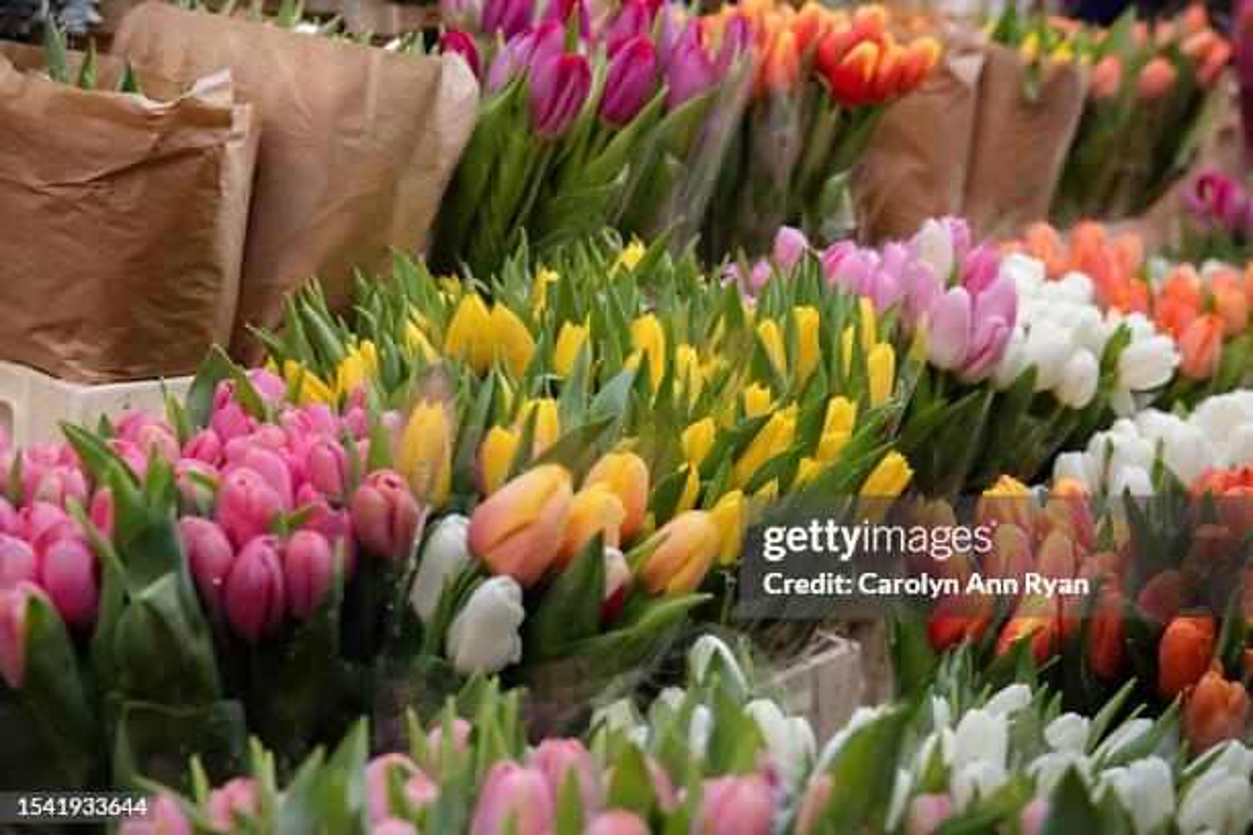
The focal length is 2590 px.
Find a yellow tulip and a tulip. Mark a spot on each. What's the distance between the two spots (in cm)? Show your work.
Yellow tulip: at (428, 453), depth ≈ 131.8 cm
Tulip: at (523, 524), depth ≈ 128.5 cm
Difference across the image ≈ 6.0 cm
Depth difference = 131.8 − 128.5 = 3.3 cm
Total distance = √(difference across the image² + depth difference²) = √(6.0² + 3.3²) = 6.8 cm
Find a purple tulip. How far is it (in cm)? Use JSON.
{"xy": [629, 80], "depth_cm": 190.2}
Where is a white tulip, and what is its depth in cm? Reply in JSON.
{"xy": [439, 563], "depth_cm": 129.4}
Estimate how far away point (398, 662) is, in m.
1.283
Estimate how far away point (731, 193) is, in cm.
214.9
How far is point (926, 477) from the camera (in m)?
1.791
